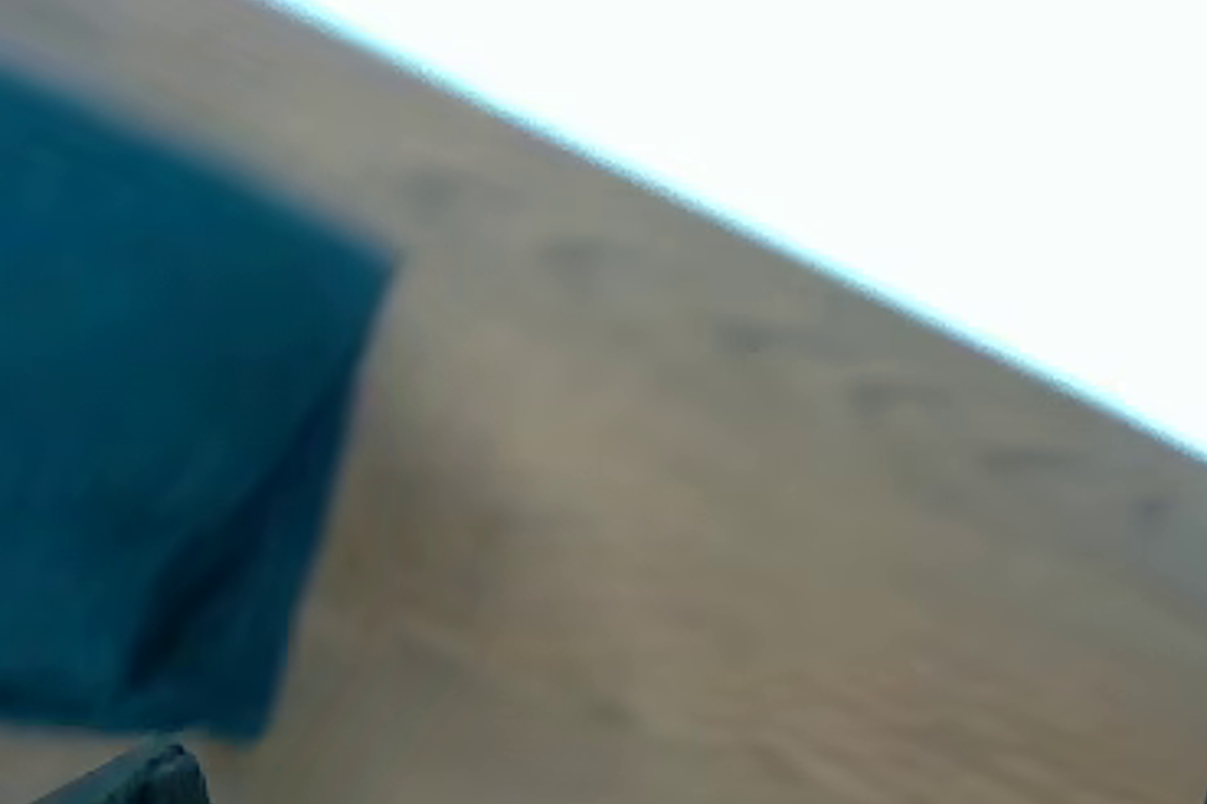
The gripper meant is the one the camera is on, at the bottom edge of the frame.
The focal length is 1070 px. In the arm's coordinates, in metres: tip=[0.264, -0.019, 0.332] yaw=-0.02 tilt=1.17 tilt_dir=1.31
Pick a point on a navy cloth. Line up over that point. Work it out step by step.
Navy cloth: at (11, 335)
Going straight down, the gripper lands: below the image
Error right in the image ≈ -0.131 m
Error up in the image ≈ 0.228 m
Image right, in the arm's axes = (cos(yaw), sin(yaw)) = (cos(-0.02), sin(-0.02)) = (1.000, -0.020)
Image up, in the arm's axes = (-sin(yaw), cos(yaw)) = (0.020, 1.000)
Move = error right · image right + error up · image up = -0.131 · (1.000, -0.020) + 0.228 · (0.020, 1.000) = (-0.126, 0.231) m
New position = tip + move = (0.264, -0.019) + (-0.126, 0.231) = (0.138, 0.212) m
Distance to move = √((-0.126)² + 0.231²) = 0.263 m
Already lined up (within 0.02 m)? 0.263 ≥ 0.02, so no
